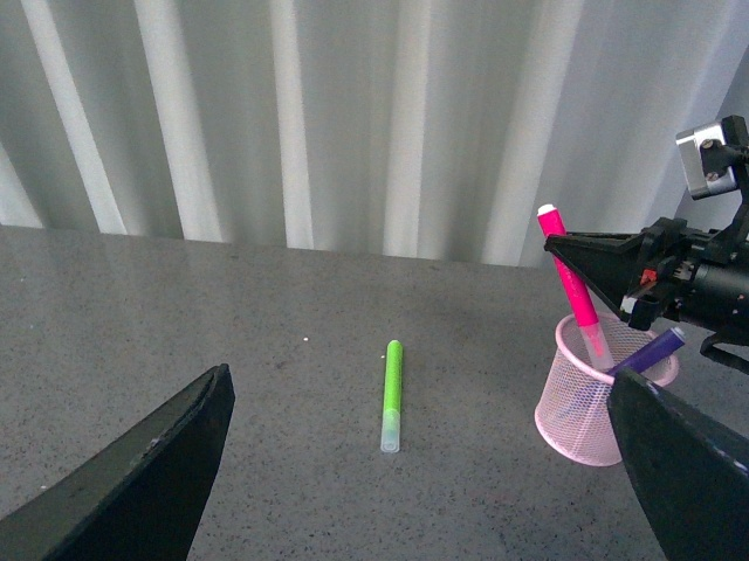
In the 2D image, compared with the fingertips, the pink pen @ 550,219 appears higher.
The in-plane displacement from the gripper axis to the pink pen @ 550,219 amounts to 112 mm to the right and 49 mm down.
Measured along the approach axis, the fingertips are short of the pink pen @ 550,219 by 222 mm.
